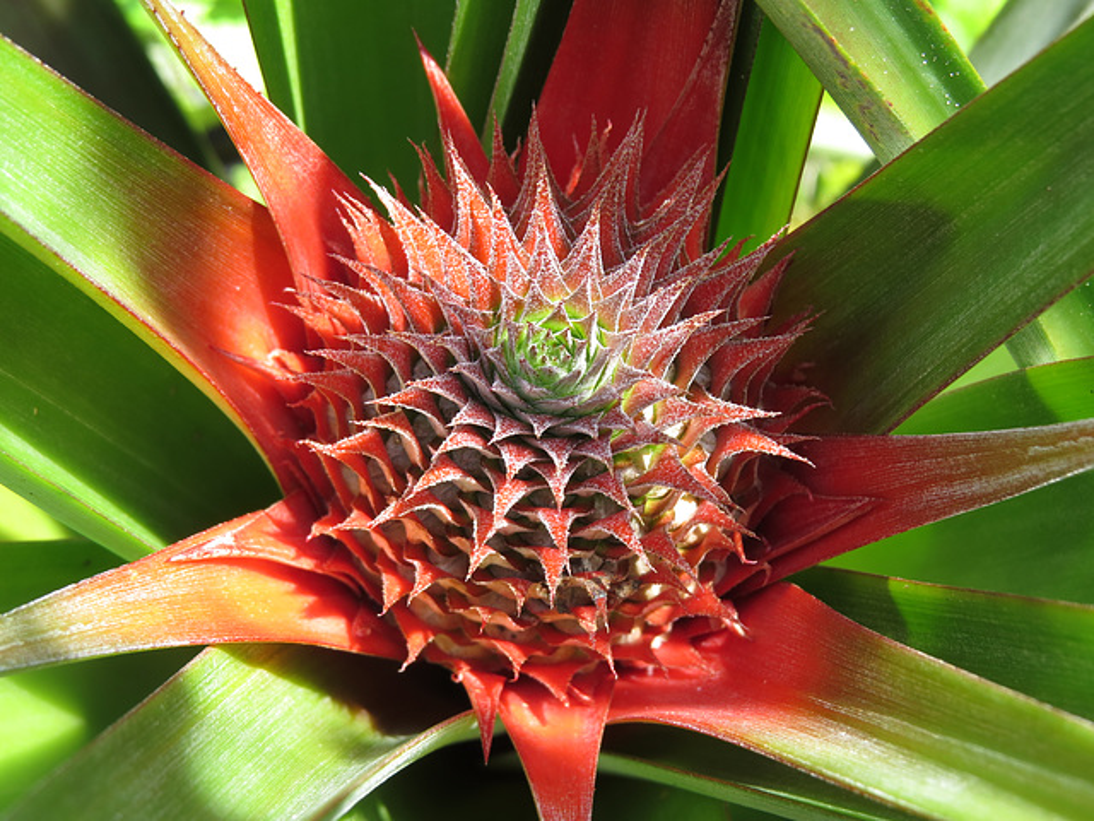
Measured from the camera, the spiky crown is 236 mm away.
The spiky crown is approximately 85 mm in width.
